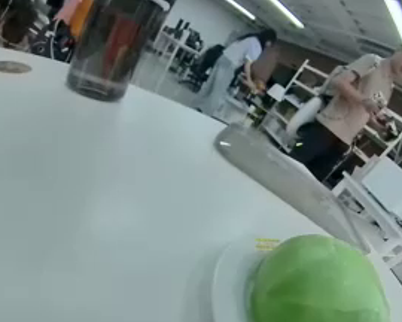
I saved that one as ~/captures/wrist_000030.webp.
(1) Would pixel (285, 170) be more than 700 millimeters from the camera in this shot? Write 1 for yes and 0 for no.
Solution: 0
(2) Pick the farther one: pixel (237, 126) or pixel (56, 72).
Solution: Pixel (237, 126)
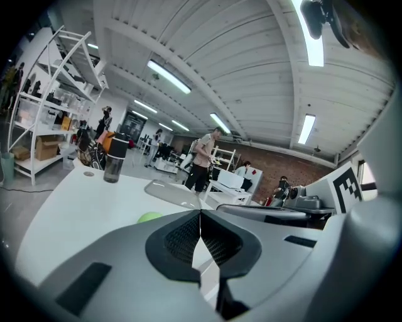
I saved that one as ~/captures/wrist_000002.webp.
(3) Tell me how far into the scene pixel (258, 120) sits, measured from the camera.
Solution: Around 2589 millimeters
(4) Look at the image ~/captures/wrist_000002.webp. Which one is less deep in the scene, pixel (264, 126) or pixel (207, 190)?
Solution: Pixel (207, 190)
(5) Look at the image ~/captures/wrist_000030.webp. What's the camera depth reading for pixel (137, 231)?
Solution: Around 151 millimeters
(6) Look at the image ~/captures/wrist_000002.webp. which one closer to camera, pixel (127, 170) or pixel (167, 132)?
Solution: Pixel (127, 170)
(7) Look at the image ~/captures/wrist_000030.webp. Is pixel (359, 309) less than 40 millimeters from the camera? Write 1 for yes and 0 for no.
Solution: 0
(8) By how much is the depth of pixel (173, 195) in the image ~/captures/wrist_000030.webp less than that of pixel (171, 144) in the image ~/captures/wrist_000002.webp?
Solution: 5919 millimeters
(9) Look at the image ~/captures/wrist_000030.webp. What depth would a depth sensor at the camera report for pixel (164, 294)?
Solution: Around 117 millimeters
